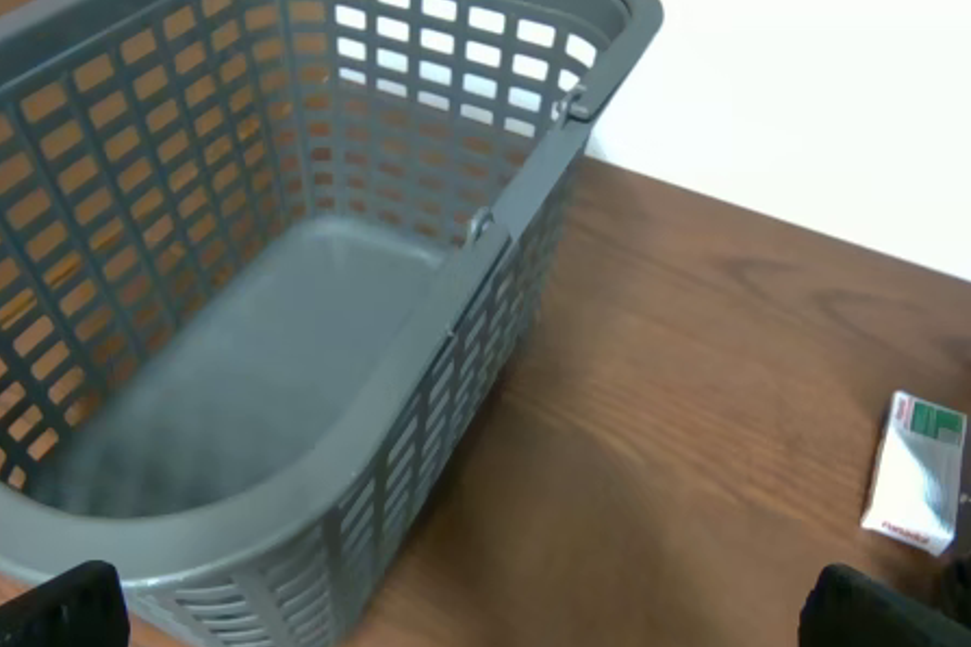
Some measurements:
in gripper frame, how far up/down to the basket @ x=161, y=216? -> down by 5.3 cm
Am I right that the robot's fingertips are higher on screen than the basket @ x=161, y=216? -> no
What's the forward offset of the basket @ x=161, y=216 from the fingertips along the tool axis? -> 39.7 cm
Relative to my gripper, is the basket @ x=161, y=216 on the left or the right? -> left
